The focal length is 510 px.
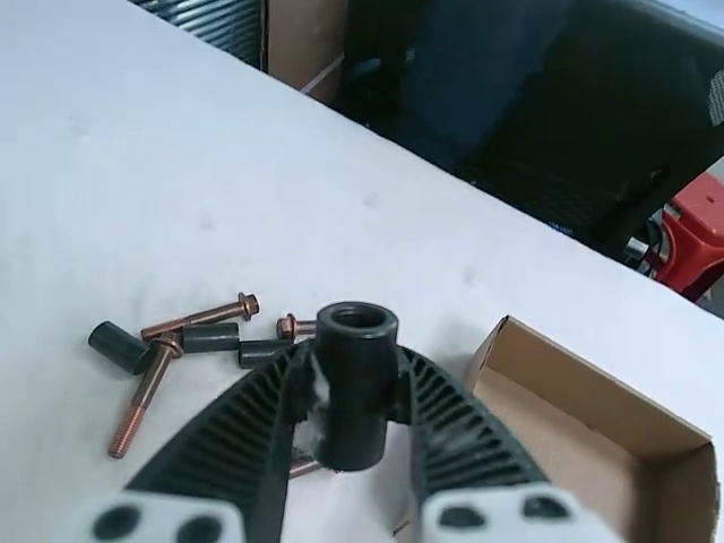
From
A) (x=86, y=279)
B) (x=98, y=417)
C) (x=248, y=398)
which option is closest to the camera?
(x=248, y=398)

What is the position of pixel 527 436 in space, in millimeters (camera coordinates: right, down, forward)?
(103, 109, 341)

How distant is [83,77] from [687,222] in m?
1.19

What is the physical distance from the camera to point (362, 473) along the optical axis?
301 mm

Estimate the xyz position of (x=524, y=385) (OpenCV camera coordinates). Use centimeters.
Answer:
(10.7, 8.0, 36.3)

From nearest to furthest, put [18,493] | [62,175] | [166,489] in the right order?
[166,489], [18,493], [62,175]

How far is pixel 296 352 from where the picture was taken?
0.13m

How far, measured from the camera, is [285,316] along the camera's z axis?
35.6cm

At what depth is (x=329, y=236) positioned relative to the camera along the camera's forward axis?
1.363ft

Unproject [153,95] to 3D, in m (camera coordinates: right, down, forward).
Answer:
(-0.203, -0.163, 0.473)

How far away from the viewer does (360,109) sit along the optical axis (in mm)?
790

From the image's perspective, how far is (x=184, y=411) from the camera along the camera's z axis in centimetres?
29.8

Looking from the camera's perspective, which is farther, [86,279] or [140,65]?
[140,65]

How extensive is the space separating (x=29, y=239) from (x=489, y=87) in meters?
0.40

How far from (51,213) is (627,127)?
0.56 metres

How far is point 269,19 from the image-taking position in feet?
3.44

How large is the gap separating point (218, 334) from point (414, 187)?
0.807 feet

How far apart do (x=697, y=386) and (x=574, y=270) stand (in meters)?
0.13

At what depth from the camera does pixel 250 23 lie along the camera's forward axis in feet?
3.31

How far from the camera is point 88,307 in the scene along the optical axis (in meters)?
0.32

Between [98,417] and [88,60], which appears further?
[88,60]

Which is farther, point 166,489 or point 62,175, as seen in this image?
point 62,175

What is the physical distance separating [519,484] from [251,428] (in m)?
0.05
